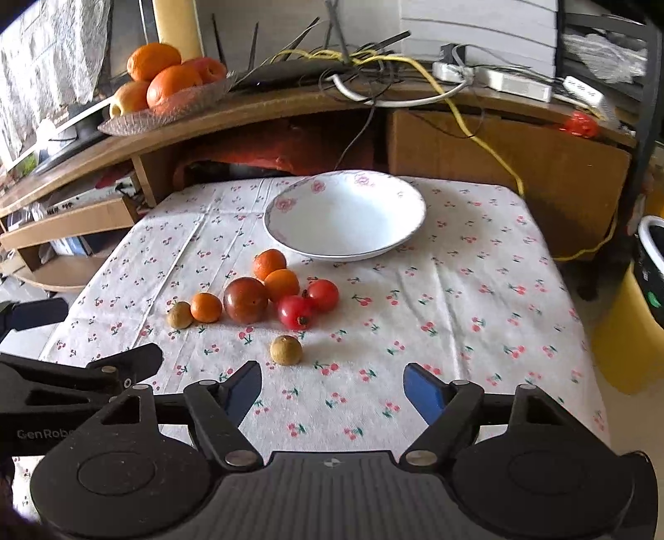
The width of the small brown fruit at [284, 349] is 2.5 cm.
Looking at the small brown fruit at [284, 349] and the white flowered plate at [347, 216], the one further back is the white flowered plate.
